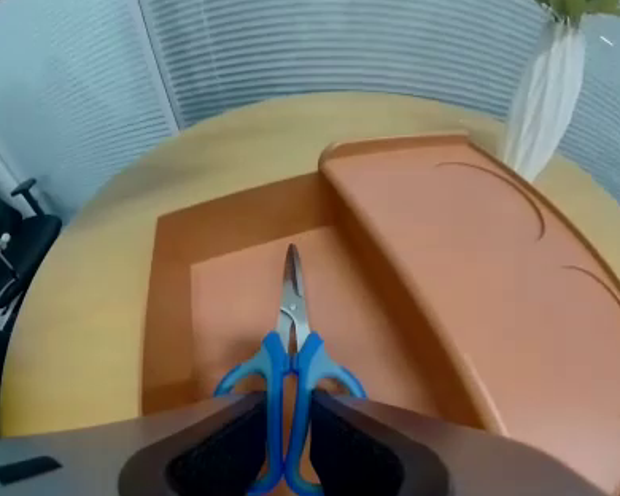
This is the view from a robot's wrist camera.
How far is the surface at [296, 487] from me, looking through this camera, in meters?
~0.073 m.
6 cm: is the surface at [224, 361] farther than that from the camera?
Yes.
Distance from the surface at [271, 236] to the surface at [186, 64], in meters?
~0.669 m.
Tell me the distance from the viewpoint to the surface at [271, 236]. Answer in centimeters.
~20.4 cm.
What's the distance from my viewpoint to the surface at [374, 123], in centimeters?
~42.2 cm.
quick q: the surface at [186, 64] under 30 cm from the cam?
No.
